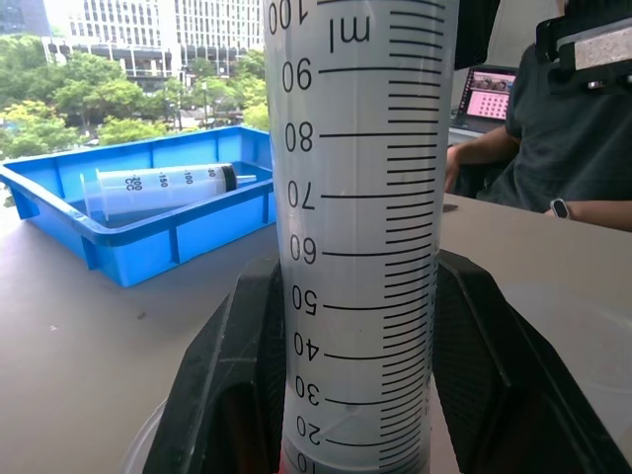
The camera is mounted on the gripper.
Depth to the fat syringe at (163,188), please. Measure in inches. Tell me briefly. Around 15.5 inches.
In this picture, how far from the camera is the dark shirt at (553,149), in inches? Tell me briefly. Approximately 33.5 inches.
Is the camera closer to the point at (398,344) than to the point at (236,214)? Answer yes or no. Yes
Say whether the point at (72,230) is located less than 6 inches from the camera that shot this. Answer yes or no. No
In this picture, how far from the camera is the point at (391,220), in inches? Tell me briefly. Roughly 2.7 inches from the viewpoint.
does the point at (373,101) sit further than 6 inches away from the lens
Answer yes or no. No
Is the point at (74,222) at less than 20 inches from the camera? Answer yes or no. Yes
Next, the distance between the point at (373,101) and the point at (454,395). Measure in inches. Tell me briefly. Looks like 2.2 inches.
